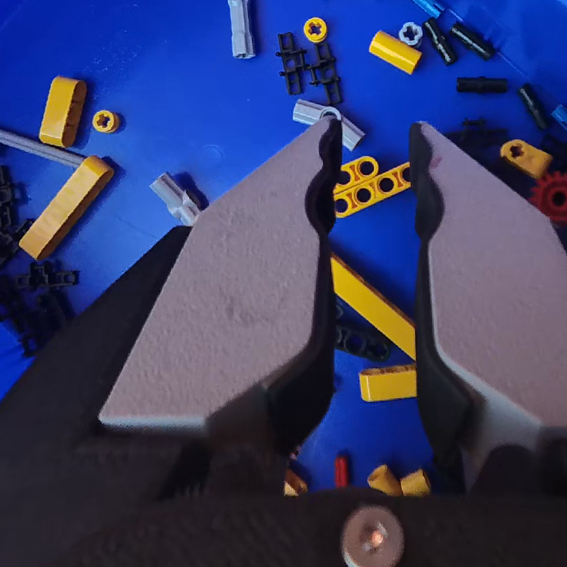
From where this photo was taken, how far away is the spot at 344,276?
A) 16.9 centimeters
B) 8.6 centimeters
A

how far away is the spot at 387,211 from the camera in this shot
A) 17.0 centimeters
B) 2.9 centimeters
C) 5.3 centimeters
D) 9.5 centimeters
A

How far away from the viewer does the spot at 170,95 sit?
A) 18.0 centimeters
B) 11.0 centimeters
A

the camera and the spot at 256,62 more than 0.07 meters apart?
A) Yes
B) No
A

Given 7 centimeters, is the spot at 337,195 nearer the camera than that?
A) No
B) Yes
A

